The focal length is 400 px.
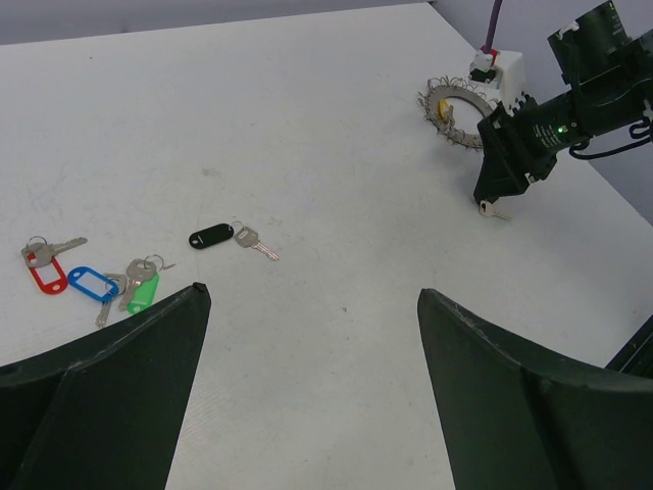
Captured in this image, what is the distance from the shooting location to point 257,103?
0.546 metres

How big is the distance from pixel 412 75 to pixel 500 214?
29.2 cm

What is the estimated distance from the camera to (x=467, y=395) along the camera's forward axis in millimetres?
97

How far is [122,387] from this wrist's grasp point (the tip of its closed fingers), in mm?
74

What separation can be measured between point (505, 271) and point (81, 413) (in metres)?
0.528

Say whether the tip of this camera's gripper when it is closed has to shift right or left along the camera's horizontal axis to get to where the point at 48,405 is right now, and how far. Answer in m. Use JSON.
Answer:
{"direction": "left", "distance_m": 0.041}

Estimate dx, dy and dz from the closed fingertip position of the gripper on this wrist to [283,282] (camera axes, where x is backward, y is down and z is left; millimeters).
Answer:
(-276, 17, 39)

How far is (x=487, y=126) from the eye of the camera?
18.30 inches

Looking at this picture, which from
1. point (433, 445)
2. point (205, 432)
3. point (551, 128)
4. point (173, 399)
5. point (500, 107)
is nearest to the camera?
point (173, 399)

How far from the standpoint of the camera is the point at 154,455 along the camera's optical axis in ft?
0.344

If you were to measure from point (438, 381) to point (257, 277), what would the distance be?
0.315 metres

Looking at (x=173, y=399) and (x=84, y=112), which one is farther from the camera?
(x=84, y=112)

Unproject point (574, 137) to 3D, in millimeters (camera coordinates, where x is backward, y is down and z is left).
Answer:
(-420, -119, -265)

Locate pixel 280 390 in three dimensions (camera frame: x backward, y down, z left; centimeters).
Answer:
(-37.0, 13.0, 4.1)

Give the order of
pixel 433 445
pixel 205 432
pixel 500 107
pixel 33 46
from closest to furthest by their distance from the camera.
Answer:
pixel 205 432, pixel 433 445, pixel 500 107, pixel 33 46

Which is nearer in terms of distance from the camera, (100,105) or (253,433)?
(253,433)

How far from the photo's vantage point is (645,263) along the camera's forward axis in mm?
610

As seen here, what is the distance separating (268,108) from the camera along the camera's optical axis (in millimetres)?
547

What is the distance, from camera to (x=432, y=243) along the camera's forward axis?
50.9 centimetres

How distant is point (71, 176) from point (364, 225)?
327mm

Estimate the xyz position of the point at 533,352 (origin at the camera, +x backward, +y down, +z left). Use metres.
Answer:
(-0.086, 0.022, -0.045)

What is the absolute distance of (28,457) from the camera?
0.064 metres

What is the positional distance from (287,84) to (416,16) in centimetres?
38.6

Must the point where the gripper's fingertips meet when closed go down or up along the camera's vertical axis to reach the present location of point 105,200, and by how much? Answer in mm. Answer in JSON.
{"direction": "up", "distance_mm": 68}

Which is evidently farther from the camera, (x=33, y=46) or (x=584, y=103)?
(x=33, y=46)

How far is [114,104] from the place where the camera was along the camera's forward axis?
478 millimetres

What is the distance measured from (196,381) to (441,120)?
52.2 centimetres
